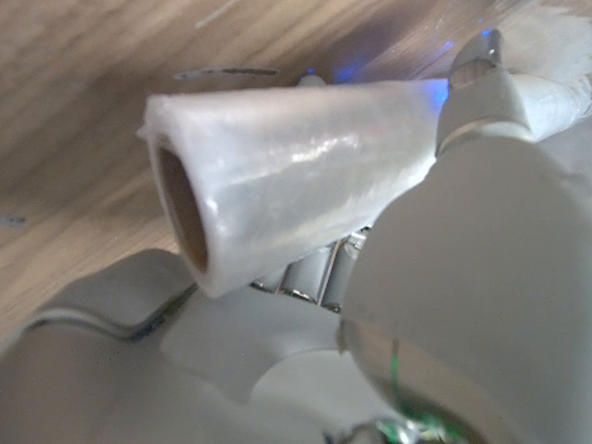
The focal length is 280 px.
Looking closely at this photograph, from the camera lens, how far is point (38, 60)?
0.249ft

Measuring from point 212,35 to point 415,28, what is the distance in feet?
0.30

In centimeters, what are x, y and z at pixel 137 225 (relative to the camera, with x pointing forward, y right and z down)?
(15.2, -8.2, 0.2)

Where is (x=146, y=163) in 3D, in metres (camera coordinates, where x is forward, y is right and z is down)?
(0.120, -0.061, -0.022)

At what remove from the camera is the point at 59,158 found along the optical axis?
101mm

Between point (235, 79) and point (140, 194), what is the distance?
6.7 centimetres

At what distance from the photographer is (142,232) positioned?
0.525ft

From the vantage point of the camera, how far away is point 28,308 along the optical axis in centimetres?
17.0

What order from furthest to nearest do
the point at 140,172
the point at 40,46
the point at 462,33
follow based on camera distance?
the point at 462,33
the point at 140,172
the point at 40,46

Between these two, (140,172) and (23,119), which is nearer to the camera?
(23,119)

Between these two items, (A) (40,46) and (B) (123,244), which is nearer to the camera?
(A) (40,46)

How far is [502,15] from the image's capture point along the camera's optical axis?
148 mm

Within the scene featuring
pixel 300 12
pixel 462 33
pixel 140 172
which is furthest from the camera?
pixel 462 33

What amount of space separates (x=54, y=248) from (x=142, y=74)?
9.6 centimetres

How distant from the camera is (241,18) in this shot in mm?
90

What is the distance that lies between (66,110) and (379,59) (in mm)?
122

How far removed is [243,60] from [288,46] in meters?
0.02

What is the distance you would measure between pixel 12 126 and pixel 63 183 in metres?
0.03

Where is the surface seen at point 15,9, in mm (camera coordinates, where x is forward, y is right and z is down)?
(67, -61, -43)

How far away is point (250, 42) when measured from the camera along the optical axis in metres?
0.10

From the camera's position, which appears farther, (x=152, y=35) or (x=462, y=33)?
(x=462, y=33)

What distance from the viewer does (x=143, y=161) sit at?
0.388ft

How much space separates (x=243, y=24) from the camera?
9.2cm
